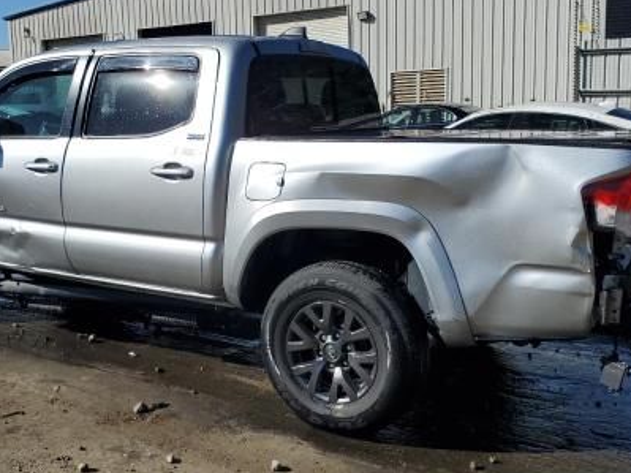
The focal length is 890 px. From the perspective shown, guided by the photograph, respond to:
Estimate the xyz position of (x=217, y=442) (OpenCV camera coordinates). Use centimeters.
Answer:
(-48, 101, 431)

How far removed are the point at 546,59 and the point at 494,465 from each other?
57.1 feet

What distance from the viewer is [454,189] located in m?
3.95

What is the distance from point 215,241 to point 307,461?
1.28 m

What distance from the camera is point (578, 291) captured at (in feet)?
12.3

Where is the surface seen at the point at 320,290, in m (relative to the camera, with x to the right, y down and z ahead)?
(0.02, 0.26, 4.35)

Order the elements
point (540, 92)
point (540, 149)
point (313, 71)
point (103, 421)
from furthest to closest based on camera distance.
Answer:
point (540, 92) > point (313, 71) > point (103, 421) > point (540, 149)

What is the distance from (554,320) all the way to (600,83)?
1711cm

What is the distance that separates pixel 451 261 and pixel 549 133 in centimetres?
104

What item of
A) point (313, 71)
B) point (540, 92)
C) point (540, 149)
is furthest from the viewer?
point (540, 92)

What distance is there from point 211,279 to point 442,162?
1.47m

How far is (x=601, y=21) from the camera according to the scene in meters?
19.6

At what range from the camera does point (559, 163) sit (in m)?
3.75

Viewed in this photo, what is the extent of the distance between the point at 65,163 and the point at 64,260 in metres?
0.60

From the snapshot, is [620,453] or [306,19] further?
[306,19]

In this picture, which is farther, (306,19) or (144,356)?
(306,19)

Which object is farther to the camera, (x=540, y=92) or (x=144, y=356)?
(x=540, y=92)

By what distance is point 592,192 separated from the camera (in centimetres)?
371

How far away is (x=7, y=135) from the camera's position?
18.7 feet

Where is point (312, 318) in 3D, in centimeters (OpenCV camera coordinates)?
(-2, 41, 442)

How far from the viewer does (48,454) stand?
4076 mm

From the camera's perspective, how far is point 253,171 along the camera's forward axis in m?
4.52

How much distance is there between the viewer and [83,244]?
522cm
